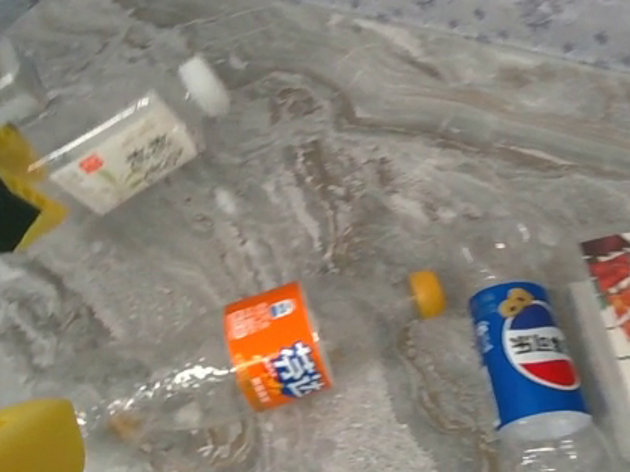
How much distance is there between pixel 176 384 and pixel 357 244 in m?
0.17

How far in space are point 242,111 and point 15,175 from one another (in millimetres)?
232

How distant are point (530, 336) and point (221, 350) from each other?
0.18 m

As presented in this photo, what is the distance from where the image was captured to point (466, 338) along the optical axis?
0.39 m

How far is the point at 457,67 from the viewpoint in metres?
0.53

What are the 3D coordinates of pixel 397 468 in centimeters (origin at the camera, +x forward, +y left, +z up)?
(35.6, -5.0, -14.0)

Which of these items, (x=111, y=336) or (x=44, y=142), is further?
(x=44, y=142)

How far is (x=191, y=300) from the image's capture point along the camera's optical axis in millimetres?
455

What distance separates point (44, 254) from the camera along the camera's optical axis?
0.51 metres

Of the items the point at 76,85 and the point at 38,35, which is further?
the point at 38,35

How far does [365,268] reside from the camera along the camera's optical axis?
0.44 metres

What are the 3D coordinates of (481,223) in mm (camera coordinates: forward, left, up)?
(435, -126, 10)

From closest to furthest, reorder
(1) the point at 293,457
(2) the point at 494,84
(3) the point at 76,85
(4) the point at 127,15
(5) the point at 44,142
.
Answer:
(1) the point at 293,457 < (2) the point at 494,84 < (5) the point at 44,142 < (3) the point at 76,85 < (4) the point at 127,15

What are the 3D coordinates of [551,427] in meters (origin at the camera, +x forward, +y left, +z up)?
(0.297, -0.122, -0.099)

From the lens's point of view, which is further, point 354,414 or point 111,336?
point 111,336

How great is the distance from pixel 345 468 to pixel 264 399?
2.63 inches

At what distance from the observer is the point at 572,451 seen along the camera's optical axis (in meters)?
0.31

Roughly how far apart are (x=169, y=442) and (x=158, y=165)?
18.9 cm

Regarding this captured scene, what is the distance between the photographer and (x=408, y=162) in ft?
1.58

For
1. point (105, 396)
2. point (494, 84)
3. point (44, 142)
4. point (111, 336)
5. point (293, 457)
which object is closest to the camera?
point (293, 457)

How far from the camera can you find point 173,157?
425mm

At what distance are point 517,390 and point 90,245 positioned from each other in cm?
36.5

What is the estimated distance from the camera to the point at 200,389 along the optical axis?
1.167 feet
